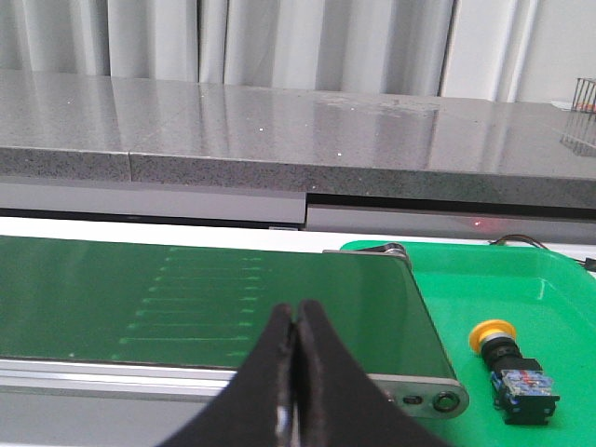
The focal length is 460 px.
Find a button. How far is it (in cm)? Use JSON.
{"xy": [511, 361], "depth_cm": 34.9}
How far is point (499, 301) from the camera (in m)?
0.481
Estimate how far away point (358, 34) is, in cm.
111.0
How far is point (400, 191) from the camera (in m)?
0.577
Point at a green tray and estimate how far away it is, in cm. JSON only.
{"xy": [559, 290], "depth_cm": 49.5}
